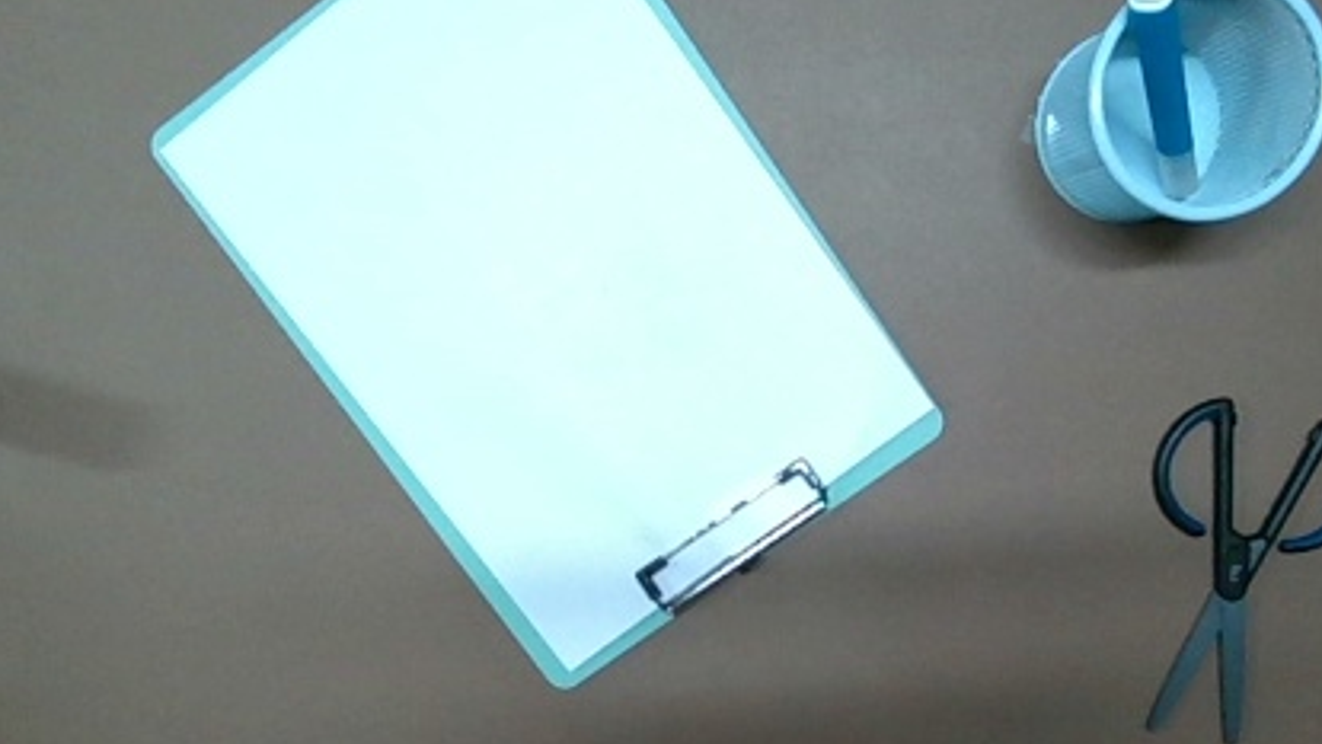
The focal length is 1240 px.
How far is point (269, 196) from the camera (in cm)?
54.7
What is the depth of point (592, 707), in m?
0.591
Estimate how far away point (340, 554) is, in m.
0.578
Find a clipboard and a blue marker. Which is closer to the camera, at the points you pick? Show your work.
Clipboard: at (480, 177), depth ~ 54.5 cm
Blue marker: at (1154, 17), depth ~ 42.8 cm
Compare the depths: 42.8 < 54.5
Closer: blue marker
